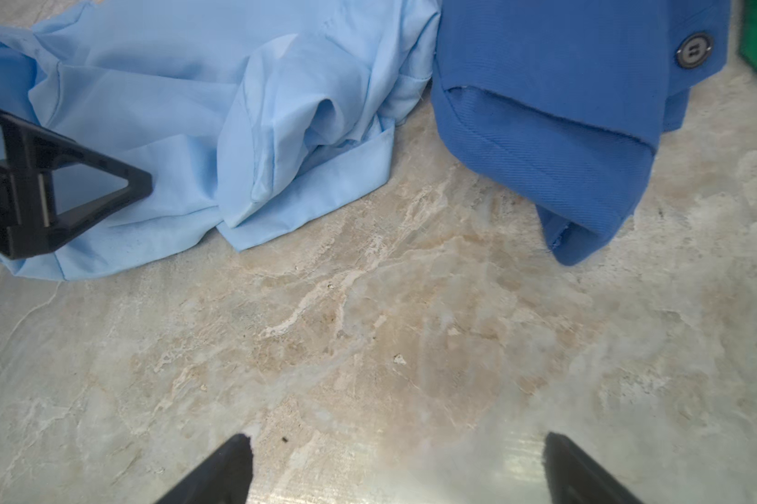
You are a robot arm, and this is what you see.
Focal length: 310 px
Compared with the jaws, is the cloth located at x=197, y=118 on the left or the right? Confirmed: left.
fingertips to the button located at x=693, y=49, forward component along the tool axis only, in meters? 0.189m in the pointing direction.
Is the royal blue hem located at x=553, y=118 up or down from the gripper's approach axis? It's up in the gripper's frame.
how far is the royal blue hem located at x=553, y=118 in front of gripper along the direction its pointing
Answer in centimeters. Something like 13.0cm.
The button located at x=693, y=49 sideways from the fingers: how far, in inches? It comes to 7.9in right.
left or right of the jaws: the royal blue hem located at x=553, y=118 Going by the photo, right.
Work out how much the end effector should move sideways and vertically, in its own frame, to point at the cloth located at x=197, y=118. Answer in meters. Shift 0.172m left and 0.079m up.
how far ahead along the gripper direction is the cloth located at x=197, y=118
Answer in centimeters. 23.0cm in the pointing direction.
